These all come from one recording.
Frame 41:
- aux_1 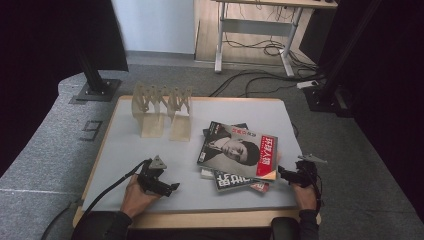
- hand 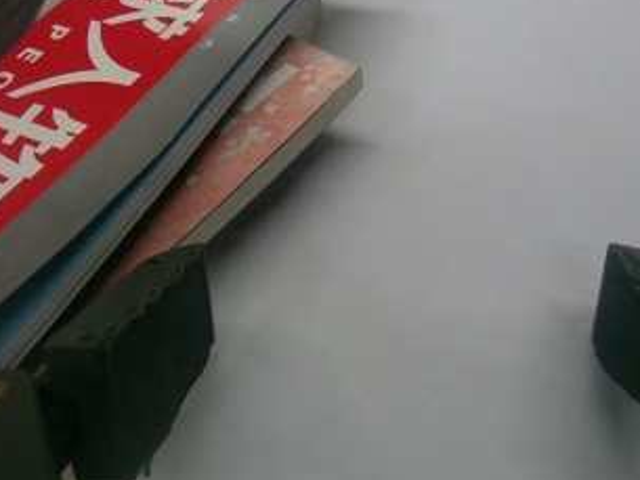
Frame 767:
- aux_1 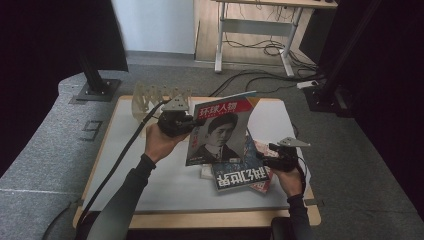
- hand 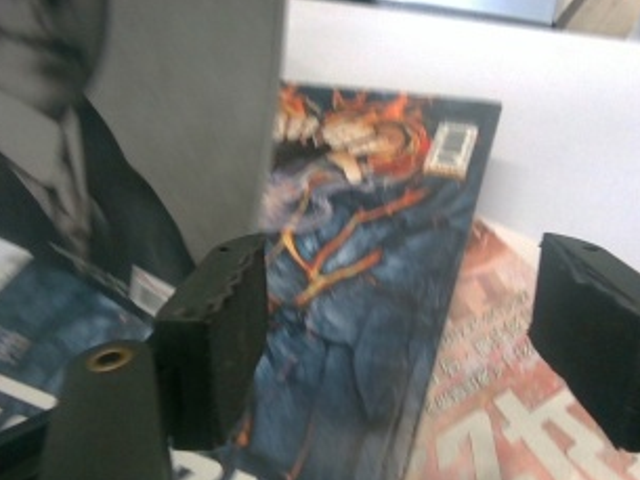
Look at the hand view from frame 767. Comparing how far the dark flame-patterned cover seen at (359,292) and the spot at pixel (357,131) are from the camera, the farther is the spot at pixel (357,131).
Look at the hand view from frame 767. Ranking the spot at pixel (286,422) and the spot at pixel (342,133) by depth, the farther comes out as the spot at pixel (342,133).
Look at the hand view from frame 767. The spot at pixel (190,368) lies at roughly 7.0 centimetres from the camera.
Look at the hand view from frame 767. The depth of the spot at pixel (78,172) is 15.5 centimetres.
